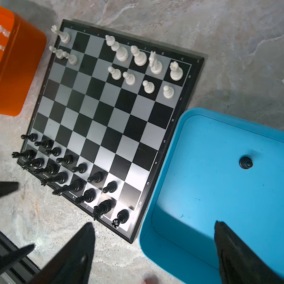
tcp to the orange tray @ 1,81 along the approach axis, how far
Around 25.4 cm forward.
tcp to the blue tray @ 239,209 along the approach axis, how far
Around 9.2 cm forward.
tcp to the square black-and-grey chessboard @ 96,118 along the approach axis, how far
Around 19.9 cm forward.
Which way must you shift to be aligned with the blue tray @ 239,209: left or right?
Hmm, right.
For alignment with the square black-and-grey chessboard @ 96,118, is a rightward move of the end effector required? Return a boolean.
False
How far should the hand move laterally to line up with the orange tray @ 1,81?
About 28.2 cm to the left, I think.
